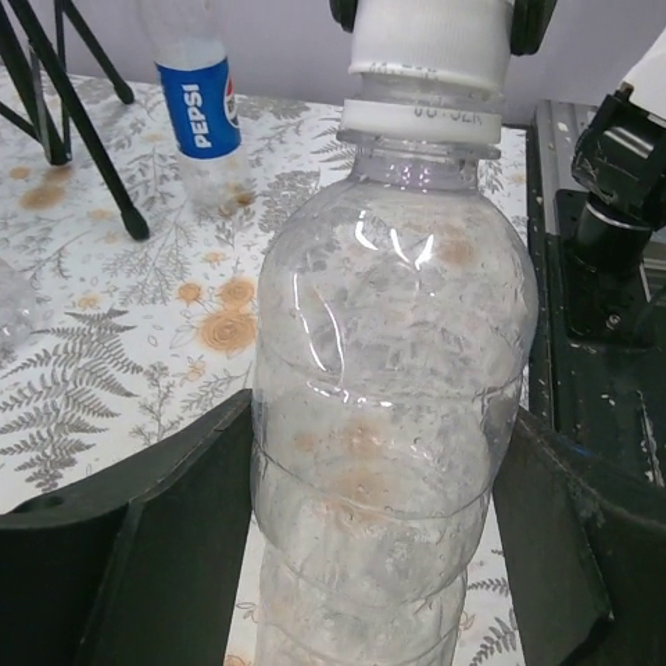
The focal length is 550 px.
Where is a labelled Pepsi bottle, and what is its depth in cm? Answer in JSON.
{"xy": [179, 28], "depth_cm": 39.0}
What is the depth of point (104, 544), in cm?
6.4
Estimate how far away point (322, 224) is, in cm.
10.2
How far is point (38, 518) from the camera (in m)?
0.06
